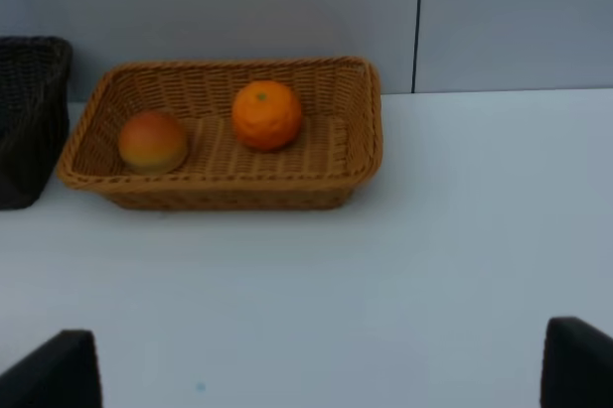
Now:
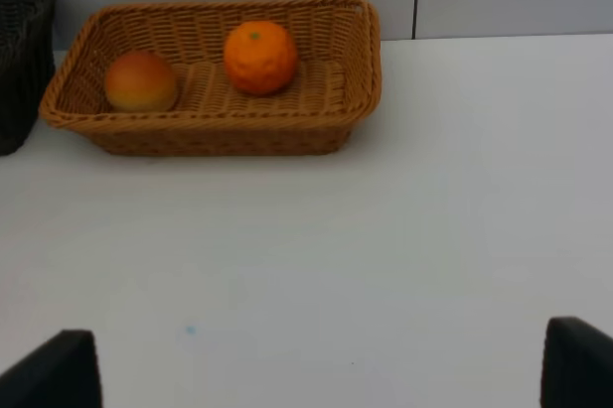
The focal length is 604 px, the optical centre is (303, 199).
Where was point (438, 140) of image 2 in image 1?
[437, 196]
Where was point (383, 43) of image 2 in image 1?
[383, 100]
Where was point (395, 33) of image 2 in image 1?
[396, 87]
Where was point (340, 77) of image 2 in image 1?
[343, 133]
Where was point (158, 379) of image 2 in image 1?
out of view
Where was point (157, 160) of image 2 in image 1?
[168, 215]
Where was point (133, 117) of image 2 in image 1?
[147, 179]
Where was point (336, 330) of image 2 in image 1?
[340, 389]
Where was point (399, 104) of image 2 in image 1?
[400, 160]
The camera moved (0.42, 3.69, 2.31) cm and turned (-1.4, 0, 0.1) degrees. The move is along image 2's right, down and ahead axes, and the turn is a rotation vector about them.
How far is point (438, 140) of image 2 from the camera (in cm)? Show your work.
In image 1: (437, 196)
Lens distortion: small
Without the rotation = (437, 196) rotated by (1.4, 0, -0.1) degrees = (437, 181)
Shift in y = 181 − 140 = 41 px
Pixels from centre = 181 − 199 = -18 px
Depth = (focal length × move down − pixels from centre × move ahead) ÷ shift = (604 × 3.69 − (-18) × 2.31) ÷ 41 = (2228.76 − (-41.58)) ÷ 41 = 2270.34 ÷ 41 = 55.4 cm
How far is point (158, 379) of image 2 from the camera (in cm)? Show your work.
In image 1: out of view, so can't triangulate
Estimated depth ≈ 41.4 cm
